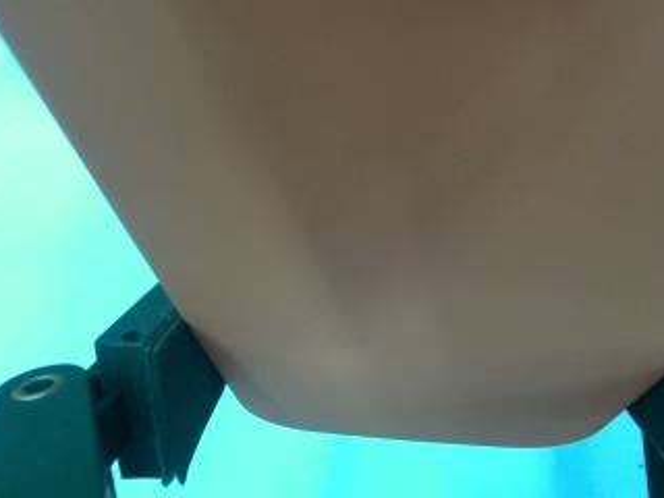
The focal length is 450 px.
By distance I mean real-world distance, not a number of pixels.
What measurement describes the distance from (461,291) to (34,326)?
0.212 metres

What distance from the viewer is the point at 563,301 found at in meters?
0.059

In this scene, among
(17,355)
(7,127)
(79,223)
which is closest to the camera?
(17,355)

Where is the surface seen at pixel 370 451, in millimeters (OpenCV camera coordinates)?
(15, 76, 168)

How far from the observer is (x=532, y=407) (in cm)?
8.0

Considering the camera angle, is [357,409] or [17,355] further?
[17,355]

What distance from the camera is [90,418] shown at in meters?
0.064

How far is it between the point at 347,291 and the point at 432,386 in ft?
0.095

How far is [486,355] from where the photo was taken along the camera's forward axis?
70 mm

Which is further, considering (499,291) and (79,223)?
(79,223)

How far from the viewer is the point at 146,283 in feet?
0.701

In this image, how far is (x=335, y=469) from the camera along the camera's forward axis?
0.166 metres

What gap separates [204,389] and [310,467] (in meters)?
0.098

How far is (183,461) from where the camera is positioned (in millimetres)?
81

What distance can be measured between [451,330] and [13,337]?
8.34 inches

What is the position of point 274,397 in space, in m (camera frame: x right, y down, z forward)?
(-0.012, 0.031, 0.094)

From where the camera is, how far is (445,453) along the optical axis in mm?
164
